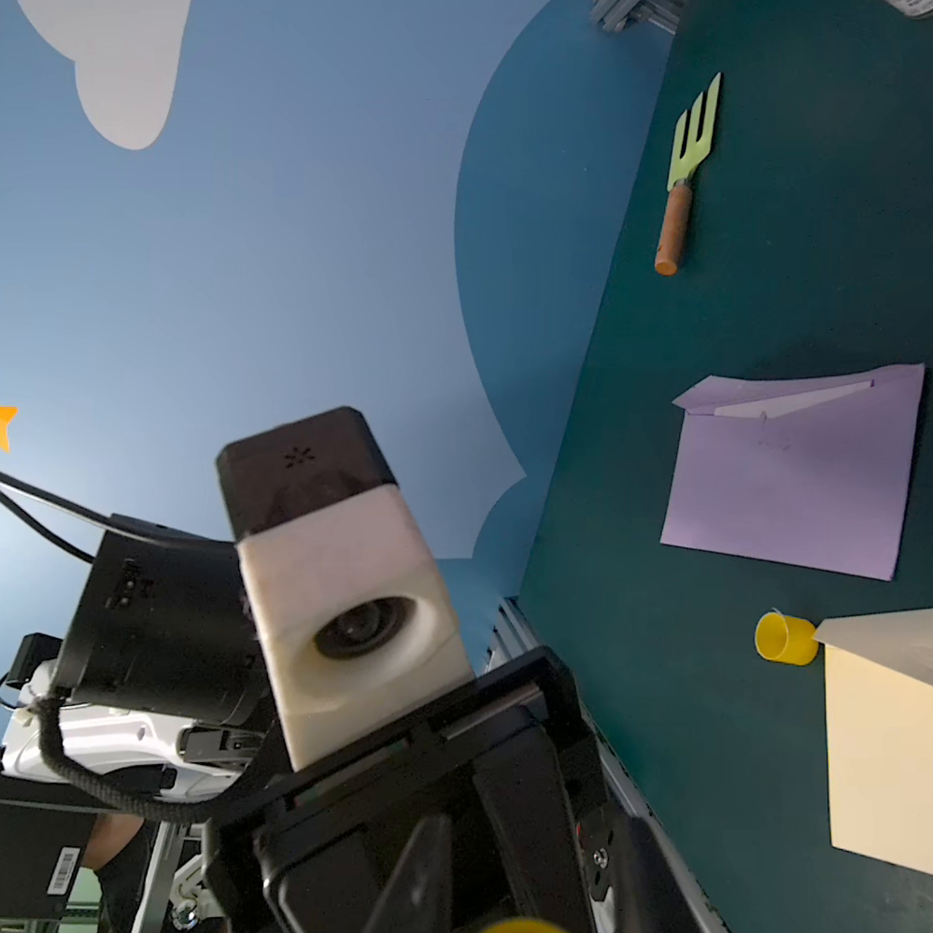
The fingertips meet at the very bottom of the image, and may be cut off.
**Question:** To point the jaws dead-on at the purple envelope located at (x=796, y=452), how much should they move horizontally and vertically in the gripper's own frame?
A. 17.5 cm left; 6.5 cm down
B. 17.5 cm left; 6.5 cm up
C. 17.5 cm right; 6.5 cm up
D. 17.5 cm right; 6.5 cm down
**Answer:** D. 17.5 cm right; 6.5 cm down

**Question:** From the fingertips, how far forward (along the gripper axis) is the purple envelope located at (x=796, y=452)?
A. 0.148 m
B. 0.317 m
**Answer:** B. 0.317 m

